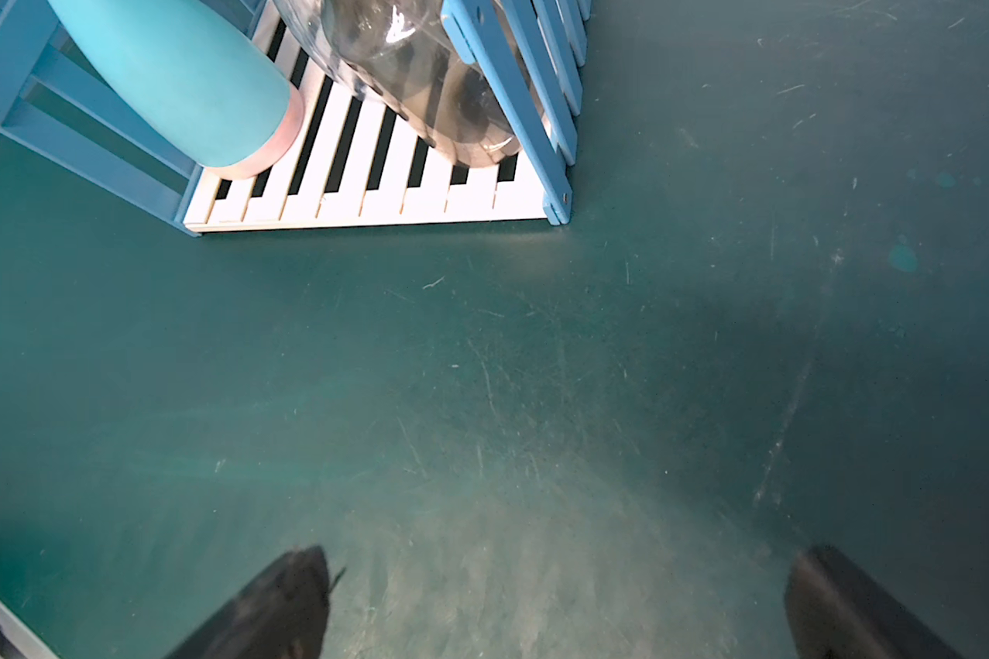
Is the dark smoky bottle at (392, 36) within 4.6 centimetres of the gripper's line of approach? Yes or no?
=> no
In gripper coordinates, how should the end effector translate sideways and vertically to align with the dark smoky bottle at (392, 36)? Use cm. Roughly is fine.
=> You'd move 7 centimetres to the left and 8 centimetres up.
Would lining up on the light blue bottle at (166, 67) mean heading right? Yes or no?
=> no
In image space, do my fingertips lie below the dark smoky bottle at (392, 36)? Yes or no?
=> Yes.
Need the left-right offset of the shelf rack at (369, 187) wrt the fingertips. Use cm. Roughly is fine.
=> Roughly 12 centimetres to the left.
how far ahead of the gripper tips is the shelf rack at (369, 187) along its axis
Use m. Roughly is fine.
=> Approximately 0.28 metres.
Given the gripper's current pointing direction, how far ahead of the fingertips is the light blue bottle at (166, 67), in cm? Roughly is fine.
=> Approx. 27 centimetres.
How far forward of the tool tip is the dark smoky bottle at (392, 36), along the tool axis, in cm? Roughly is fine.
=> Something like 21 centimetres.
